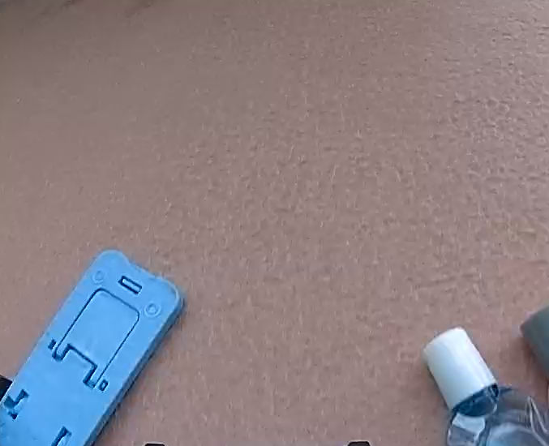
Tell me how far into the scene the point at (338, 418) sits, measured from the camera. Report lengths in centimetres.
Roughly 12.2 centimetres.
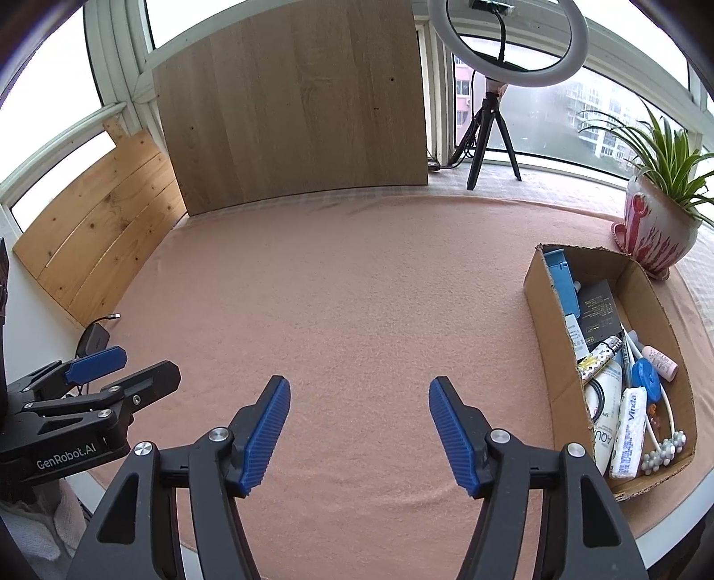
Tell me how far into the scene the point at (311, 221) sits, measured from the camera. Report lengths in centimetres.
Roughly 43.1 centimetres.
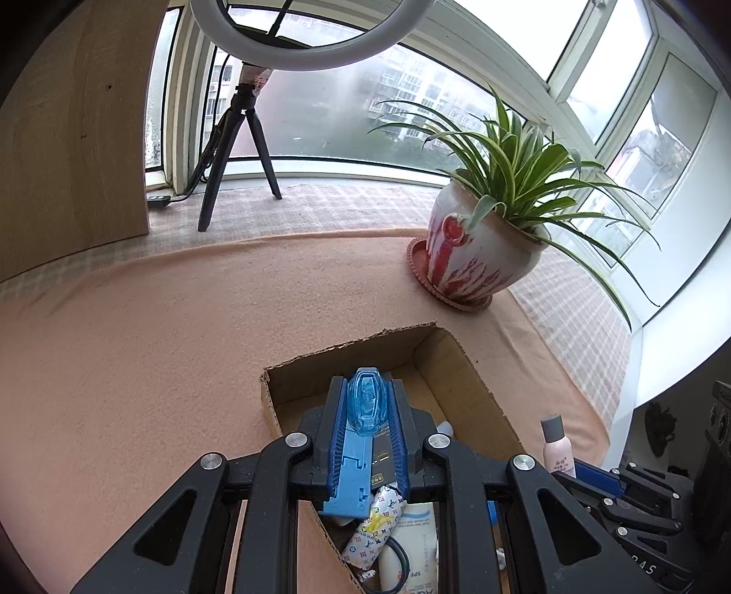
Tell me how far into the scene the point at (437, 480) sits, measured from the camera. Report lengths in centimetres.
Roughly 6.6 centimetres.
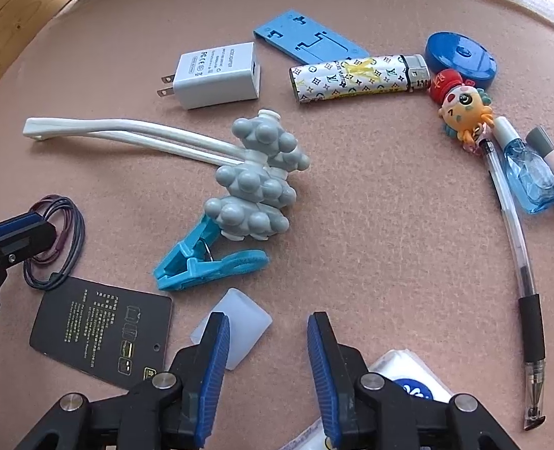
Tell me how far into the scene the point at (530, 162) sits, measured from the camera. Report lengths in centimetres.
Roughly 12.0 centimetres.
